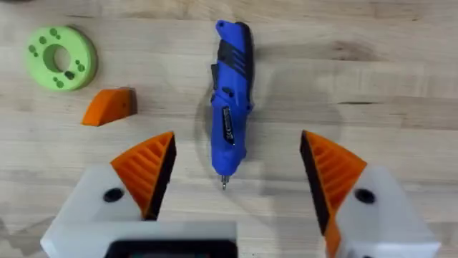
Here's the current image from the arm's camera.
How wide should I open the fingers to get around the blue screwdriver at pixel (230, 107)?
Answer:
About 2.1 inches.
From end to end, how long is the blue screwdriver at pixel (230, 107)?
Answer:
About 7.8 inches.
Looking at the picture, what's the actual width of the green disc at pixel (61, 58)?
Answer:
About 3.6 inches.
